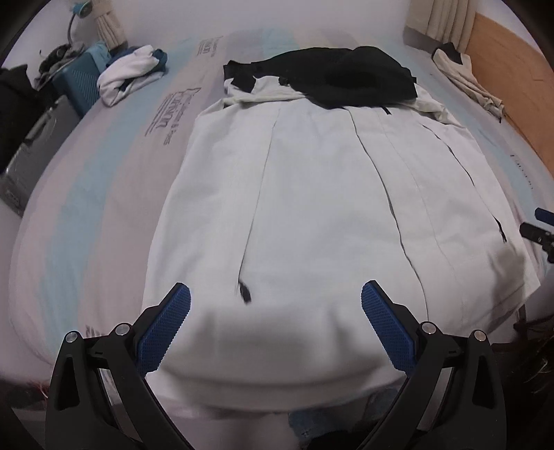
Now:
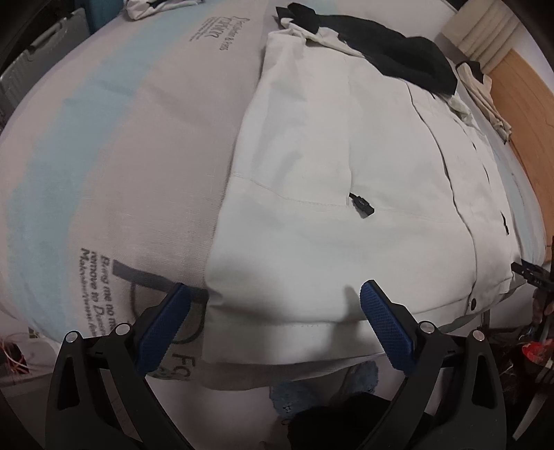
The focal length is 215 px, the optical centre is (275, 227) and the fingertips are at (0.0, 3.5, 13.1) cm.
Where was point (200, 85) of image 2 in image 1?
[144, 194]
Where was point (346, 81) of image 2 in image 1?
[267, 144]
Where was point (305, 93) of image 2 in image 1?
[218, 182]
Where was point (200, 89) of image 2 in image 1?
[144, 198]
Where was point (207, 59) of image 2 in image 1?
[152, 159]
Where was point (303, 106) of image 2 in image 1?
[212, 199]
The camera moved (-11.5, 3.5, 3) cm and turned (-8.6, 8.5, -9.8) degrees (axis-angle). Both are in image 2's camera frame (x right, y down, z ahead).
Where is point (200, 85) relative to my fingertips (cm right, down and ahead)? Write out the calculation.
Match in image 1: (144, 194)
Lens distortion: too large to triangulate
Estimated depth ≈ 17.1 cm
Right of the camera ≈ -7.5 cm
Down from the camera ≈ -14.3 cm
Offset = (right, down, depth) - fingertips = (-7.5, -14.3, 17.1) - (0.0, 3.5, 13.1) = (-7.5, -17.8, 4.0) cm
Between the fingers? no
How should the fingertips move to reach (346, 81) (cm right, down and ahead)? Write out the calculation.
Match in image 1: (267, 144)
Lens distortion: too large to triangulate
Estimated depth ≈ 20.3 cm
Right of the camera ≈ 8.5 cm
Down from the camera ≈ -17.5 cm
Offset = (right, down, depth) - fingertips = (8.5, -17.5, 20.3) - (0.0, 3.5, 13.1) = (8.5, -21.0, 7.2) cm
Between the fingers? no
